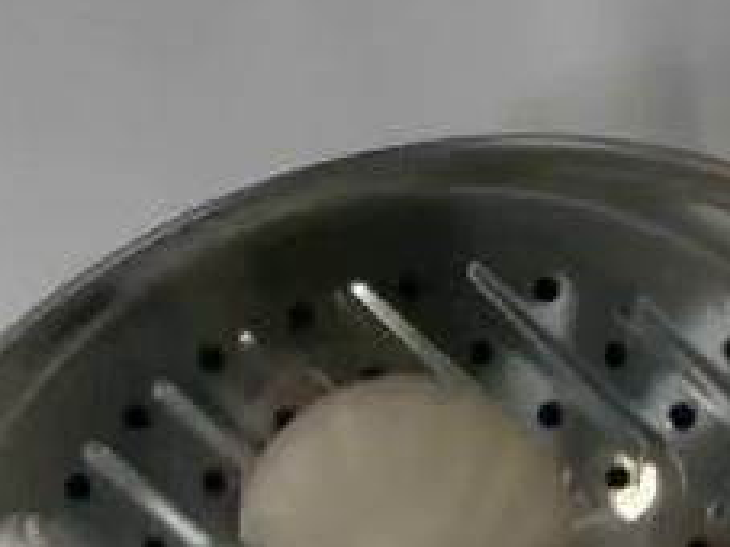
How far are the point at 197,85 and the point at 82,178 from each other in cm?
5.4

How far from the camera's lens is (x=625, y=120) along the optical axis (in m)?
0.41

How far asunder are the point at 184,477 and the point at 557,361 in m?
0.11

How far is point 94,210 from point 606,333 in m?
0.20

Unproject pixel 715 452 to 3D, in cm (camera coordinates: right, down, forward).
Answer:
(9.7, 5.0, 29.0)

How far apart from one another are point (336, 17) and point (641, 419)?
193 mm

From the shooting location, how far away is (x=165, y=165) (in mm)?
390

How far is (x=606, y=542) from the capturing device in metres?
0.29

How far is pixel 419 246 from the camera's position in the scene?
279 mm

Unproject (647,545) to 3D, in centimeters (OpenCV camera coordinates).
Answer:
(7.9, 7.6, 29.0)

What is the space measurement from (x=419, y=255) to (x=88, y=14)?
0.591ft

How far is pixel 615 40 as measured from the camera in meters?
0.41

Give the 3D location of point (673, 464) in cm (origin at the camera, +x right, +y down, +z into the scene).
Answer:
(8.6, 5.3, 29.0)

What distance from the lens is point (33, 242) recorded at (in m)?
0.39

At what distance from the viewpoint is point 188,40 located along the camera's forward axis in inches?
15.38

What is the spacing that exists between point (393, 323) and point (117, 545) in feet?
0.32

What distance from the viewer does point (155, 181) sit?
0.39m

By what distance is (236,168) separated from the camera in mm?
393
